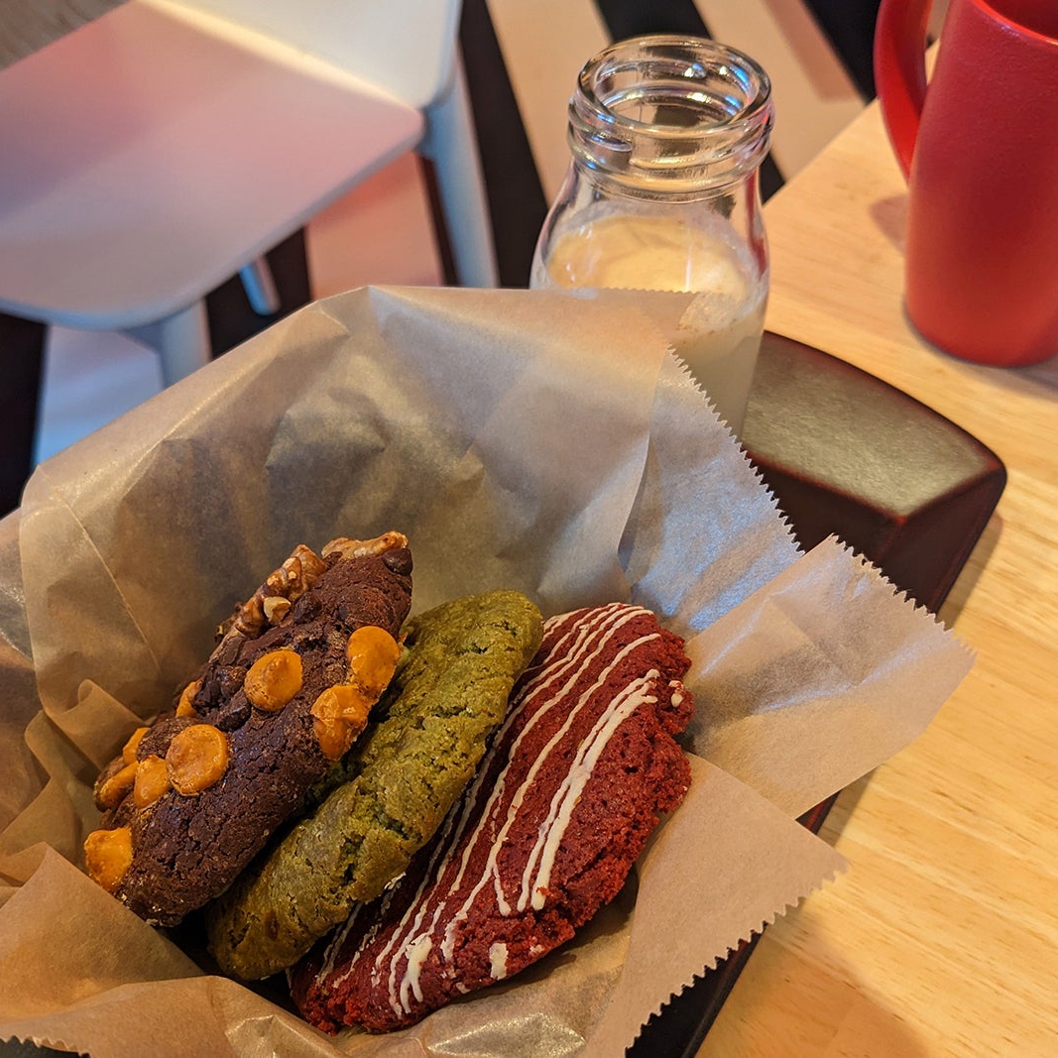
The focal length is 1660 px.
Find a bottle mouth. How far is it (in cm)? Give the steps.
Pixel: (671, 113)
Opposite edges: (568, 114), (772, 113)
Size in pixels = √((772 − 568)² + (114 − 113)²) = 204 px
True size ≈ 4.7 cm
Distance = focal length × true size ÷ size in pixels = 1660 × 4.7 ÷ 204 = 38.2 cm
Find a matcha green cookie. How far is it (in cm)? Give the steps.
Pixel: (384, 785)
Opposite edges: (238, 976), (524, 598)
Size in pixels = √((524 − 238)² + (976 − 598)²) = 474 px
True size ≈ 9.4 cm
Distance = focal length × true size ÷ size in pixels = 1660 × 9.4 ÷ 474 = 32.9 cm
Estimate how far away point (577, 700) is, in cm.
33.9
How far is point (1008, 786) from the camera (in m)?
0.37
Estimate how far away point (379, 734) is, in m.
0.34
